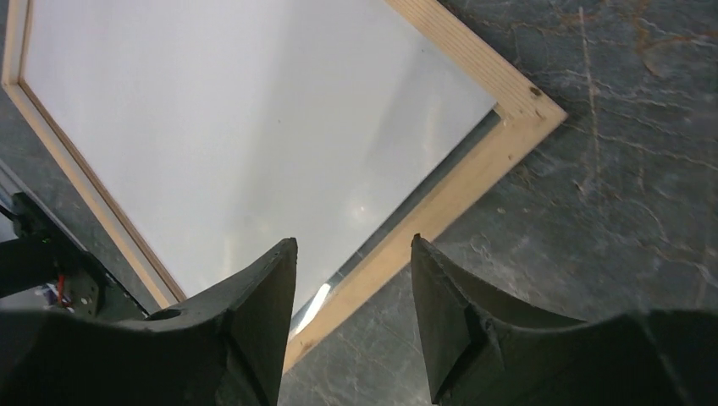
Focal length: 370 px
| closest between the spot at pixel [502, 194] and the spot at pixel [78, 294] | spot at pixel [502, 194] |
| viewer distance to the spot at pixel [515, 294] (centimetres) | 19.8 |
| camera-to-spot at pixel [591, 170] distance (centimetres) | 16.8 |
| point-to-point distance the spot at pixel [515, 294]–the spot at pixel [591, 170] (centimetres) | 7.5 |
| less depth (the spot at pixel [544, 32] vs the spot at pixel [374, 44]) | spot at pixel [544, 32] |
